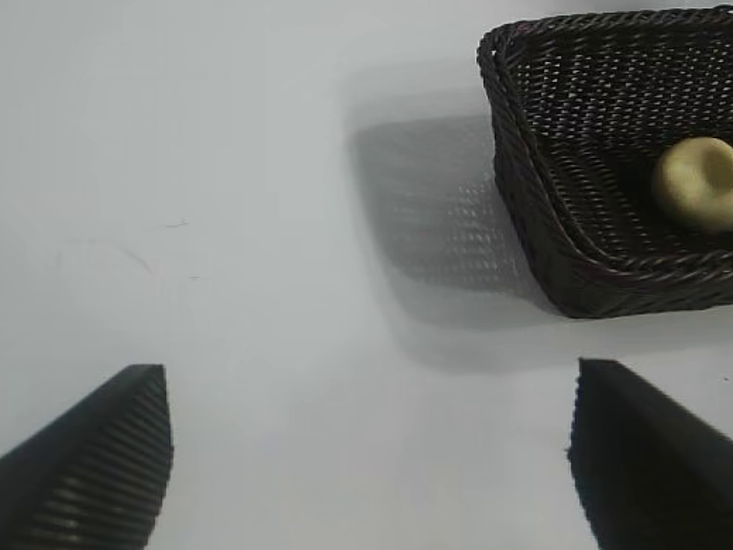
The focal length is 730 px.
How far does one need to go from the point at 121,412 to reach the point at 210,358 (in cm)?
30.8

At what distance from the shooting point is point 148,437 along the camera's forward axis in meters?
0.110

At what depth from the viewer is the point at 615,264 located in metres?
0.344

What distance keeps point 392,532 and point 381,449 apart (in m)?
0.041

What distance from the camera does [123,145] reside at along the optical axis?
1.629 feet

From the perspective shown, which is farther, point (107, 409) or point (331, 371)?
point (331, 371)

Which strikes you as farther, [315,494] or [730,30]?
[730,30]

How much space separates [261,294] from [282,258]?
0.095 ft

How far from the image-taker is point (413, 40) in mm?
589

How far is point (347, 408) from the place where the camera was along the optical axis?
389 mm

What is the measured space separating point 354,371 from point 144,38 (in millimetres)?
336

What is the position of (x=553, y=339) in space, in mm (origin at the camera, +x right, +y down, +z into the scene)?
(108, 37, 423)

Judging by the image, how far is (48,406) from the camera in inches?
14.92

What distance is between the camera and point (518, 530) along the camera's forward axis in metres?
0.356

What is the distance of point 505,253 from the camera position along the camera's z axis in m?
0.459

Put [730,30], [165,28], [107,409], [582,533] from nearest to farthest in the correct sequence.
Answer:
[107,409] → [582,533] → [730,30] → [165,28]

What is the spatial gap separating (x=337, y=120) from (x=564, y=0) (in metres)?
0.263

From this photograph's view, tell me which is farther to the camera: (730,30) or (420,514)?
(730,30)

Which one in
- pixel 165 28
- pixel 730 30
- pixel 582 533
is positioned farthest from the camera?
pixel 165 28

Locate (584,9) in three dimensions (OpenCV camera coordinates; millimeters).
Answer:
(192, -235, 633)

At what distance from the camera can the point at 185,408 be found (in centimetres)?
38.3

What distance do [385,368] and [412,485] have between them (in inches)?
2.61

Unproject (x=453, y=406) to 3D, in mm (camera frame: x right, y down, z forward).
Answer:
(47, 71, 393)
